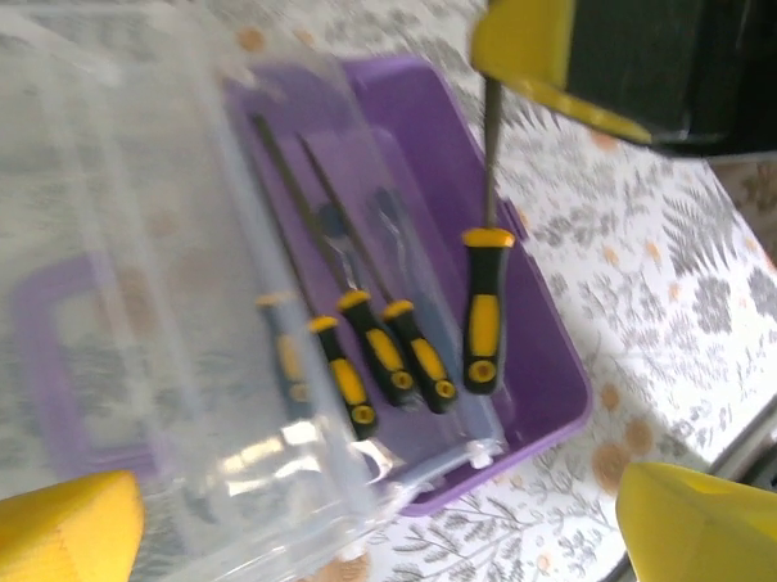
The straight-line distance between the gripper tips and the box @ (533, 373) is 26.4 cm.
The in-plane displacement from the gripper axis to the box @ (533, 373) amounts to 10.7 cm right and 11.3 cm down.
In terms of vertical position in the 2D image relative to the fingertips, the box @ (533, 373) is further up.
